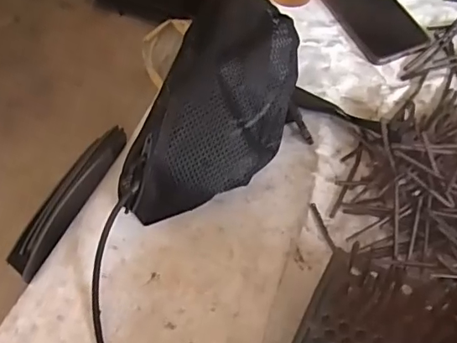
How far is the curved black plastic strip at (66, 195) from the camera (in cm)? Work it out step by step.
Edges: (118, 126), (16, 271)
Physical size: about 16.5 cm
Size in pixels = sqrt((118 - 16)^2 + (271 - 126)^2) = 177 px
Focal length: about 510 px
Distance = focal length * physical size / size in pixels = 510 * 16.5 / 177 = 47.5 cm
